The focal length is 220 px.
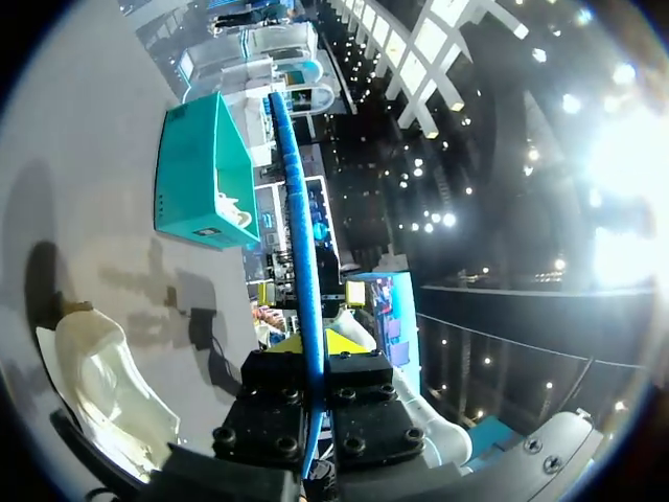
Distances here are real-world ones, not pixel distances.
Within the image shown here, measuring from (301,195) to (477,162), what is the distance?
506.4cm

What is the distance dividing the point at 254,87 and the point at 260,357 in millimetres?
6540

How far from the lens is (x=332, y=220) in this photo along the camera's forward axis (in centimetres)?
635.4

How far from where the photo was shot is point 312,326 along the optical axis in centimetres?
7.7

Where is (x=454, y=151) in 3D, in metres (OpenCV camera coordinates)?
(2.918, -2.291, 4.131)

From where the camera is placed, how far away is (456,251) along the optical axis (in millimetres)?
4591

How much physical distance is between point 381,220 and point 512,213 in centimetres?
388.3

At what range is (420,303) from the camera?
5.89 m

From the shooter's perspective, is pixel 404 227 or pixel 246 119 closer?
pixel 246 119

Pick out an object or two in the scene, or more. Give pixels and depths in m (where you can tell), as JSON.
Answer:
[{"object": "shoe", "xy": [106, 387]}, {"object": "insole", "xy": [297, 230], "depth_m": 0.076}]

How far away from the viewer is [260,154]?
16.641 ft

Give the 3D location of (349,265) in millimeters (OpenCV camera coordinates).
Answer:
(625, 417, 6291)

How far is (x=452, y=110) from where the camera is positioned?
12.342 ft

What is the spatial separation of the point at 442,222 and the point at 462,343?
315.9cm

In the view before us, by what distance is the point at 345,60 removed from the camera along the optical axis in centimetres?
574.1

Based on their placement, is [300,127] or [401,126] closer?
[401,126]

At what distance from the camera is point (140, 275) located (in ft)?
0.86

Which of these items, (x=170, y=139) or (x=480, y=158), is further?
(x=480, y=158)
